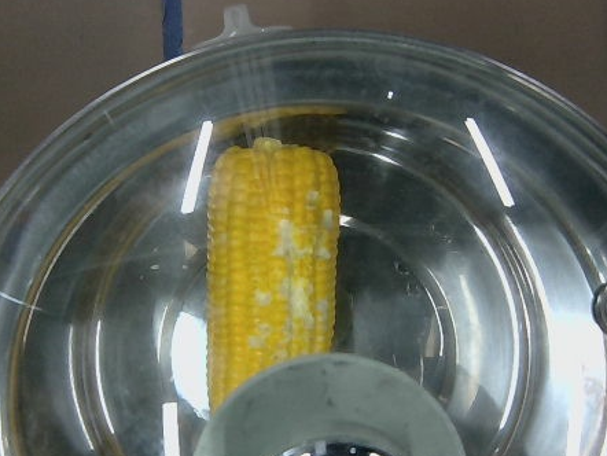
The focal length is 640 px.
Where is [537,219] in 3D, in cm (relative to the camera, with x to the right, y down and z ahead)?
(7.7, -0.3, 21.3)

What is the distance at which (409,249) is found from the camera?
29.3 centimetres

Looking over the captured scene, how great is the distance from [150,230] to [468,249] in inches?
5.28

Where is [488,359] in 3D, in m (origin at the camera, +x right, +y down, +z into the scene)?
(0.083, 0.059, 0.286)

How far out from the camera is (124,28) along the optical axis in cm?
31.7

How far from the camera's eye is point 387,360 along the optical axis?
0.982 ft

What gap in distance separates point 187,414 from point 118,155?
13.3 centimetres

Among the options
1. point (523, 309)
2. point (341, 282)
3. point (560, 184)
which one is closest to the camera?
point (560, 184)

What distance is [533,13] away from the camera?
0.32 metres

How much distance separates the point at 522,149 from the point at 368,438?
0.10 m

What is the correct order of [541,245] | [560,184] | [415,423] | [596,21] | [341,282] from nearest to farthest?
[415,423]
[560,184]
[541,245]
[341,282]
[596,21]

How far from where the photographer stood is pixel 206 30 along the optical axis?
318mm

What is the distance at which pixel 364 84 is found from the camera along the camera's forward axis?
19.2 centimetres

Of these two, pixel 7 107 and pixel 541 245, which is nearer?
pixel 541 245

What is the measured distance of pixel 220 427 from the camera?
15.3 centimetres

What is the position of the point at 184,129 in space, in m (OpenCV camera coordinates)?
(-0.038, -0.031, 0.204)

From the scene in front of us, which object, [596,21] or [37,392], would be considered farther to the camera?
[596,21]

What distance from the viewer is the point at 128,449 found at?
26.3 cm

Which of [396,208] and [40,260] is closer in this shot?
[40,260]

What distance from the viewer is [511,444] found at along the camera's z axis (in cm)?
27.3

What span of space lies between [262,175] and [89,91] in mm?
135

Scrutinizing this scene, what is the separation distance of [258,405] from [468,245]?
15.1 cm

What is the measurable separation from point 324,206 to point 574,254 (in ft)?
0.28
